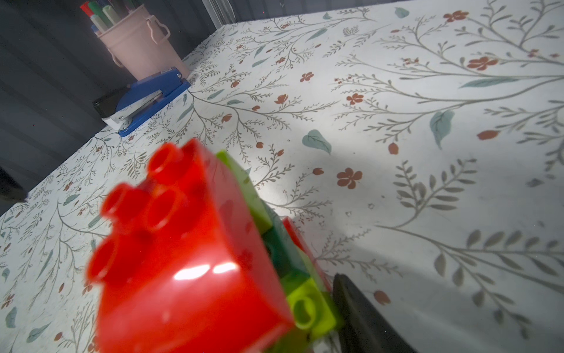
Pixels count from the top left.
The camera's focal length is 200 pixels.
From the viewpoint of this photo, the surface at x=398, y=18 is 22.8 cm away.
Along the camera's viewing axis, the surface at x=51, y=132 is 41.0 cm out.
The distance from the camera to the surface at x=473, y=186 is 11.0 cm.
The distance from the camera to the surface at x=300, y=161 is 16.6 cm.
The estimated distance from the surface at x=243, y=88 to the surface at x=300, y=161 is 16.5 cm.
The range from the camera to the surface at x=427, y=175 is 12.2 cm.
